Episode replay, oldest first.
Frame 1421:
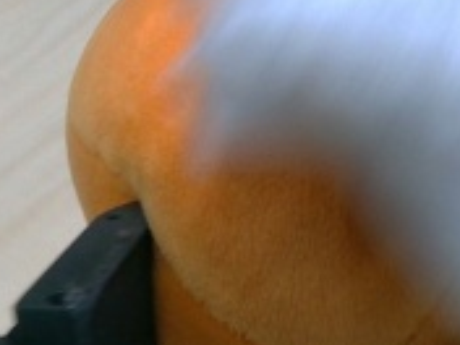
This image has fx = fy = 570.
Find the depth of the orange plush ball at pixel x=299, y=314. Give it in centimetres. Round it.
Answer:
8
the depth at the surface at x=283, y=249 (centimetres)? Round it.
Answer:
9
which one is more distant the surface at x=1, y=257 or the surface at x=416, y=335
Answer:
surface at x=1, y=257
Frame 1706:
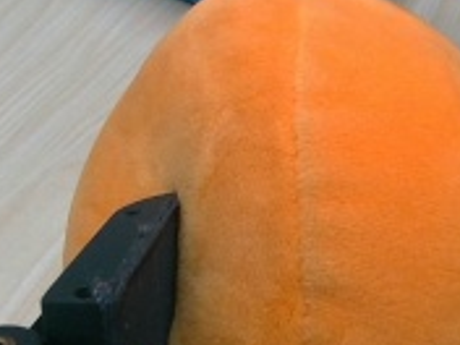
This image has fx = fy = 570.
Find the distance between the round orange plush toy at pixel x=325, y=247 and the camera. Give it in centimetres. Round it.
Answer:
8
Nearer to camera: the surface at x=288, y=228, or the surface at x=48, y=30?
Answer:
surface at x=288, y=228
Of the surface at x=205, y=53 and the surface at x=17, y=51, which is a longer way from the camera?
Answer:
surface at x=17, y=51
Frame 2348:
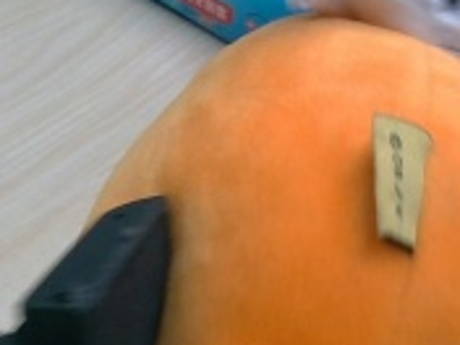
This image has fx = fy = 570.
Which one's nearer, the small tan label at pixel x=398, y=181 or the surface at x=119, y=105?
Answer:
small tan label at pixel x=398, y=181
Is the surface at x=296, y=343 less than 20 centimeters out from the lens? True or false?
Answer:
true
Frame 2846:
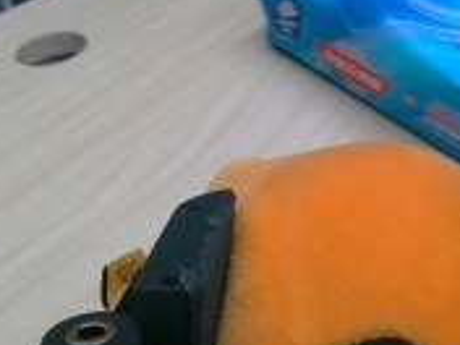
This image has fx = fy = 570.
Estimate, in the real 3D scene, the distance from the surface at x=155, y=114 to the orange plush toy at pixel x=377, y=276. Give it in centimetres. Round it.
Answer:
28
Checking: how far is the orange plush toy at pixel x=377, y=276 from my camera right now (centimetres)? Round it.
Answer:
9
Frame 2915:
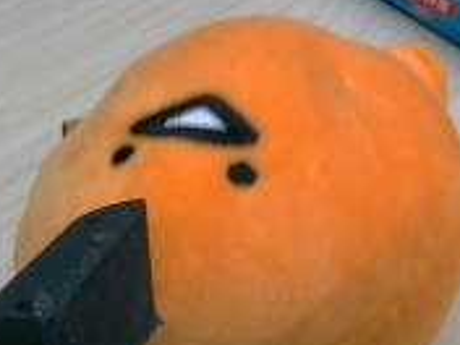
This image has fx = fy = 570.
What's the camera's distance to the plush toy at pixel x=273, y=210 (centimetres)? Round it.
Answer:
11
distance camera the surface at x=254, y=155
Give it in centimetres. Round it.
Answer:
12
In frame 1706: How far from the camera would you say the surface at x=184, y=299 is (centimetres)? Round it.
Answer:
9
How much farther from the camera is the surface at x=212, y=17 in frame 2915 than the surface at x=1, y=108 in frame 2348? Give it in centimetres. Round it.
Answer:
7
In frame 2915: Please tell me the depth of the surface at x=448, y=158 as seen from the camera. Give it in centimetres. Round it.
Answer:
14
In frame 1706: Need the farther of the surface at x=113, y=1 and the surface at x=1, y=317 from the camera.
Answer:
surface at x=113, y=1
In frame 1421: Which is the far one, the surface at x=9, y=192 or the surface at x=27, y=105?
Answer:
surface at x=27, y=105
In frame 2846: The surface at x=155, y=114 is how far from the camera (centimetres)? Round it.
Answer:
35
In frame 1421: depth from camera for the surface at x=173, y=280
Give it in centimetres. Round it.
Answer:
9
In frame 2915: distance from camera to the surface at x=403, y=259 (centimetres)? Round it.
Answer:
12
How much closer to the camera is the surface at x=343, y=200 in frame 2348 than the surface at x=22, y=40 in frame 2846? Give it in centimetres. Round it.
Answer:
36
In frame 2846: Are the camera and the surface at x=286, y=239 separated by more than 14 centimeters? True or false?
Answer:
false
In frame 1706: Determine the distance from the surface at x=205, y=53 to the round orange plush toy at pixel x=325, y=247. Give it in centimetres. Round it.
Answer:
4
